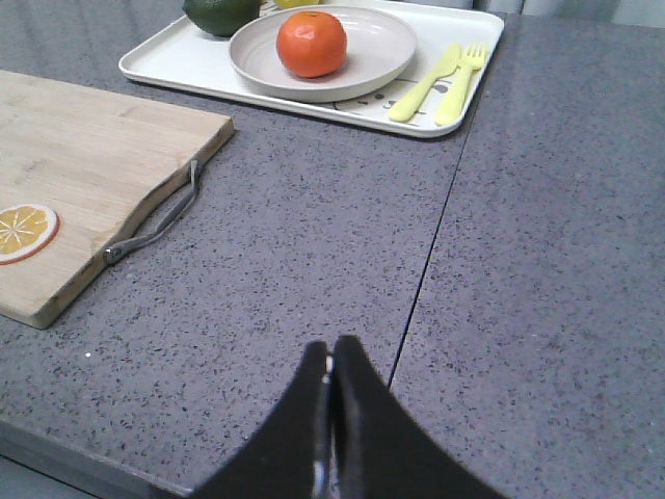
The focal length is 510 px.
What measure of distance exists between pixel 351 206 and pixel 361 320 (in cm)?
11.0

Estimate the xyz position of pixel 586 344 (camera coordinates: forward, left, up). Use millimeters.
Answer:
(308, -154, -64)

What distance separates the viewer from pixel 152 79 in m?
0.537

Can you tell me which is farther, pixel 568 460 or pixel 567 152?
pixel 567 152

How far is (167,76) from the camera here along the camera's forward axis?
55.7 cm

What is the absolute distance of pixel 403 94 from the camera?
515 mm

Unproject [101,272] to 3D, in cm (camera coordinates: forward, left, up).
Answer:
(36.0, 16.0, -2.5)

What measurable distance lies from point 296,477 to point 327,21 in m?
0.503

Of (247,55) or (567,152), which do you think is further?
(247,55)

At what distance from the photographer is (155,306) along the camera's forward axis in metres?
0.338

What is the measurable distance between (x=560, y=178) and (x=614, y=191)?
40 mm

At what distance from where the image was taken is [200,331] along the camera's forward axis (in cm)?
32.3

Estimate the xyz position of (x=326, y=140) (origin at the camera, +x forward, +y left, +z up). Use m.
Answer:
(0.469, 0.002, 0.088)

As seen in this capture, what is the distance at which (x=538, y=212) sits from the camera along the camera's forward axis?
1.283ft

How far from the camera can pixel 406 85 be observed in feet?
1.730

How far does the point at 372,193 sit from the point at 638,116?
0.272 meters

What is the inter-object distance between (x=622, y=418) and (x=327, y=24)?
16.27 inches

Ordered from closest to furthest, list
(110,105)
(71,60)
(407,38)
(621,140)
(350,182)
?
1. (350,182)
2. (621,140)
3. (110,105)
4. (407,38)
5. (71,60)

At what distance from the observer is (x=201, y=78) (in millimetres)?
553

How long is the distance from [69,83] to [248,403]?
0.410 meters

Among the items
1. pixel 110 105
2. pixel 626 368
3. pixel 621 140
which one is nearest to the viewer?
pixel 626 368

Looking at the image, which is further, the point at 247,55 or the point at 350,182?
the point at 247,55

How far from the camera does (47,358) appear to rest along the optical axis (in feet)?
1.028
